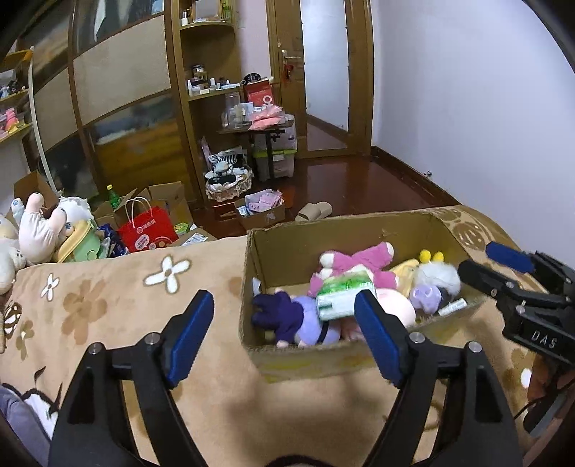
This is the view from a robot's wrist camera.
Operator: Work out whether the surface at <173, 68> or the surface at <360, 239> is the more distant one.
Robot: The surface at <173, 68>.
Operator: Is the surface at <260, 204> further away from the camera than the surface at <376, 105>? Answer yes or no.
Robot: No.
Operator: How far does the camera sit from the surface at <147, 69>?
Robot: 74.1 cm.
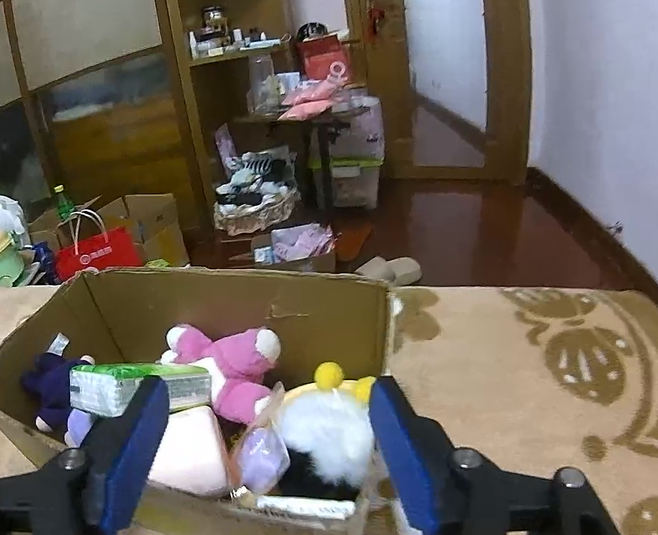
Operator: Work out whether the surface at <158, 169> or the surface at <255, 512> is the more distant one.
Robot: The surface at <158, 169>.
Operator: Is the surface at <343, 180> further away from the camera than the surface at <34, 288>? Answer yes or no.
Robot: Yes.
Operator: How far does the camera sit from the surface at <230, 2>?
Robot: 115.4 cm.
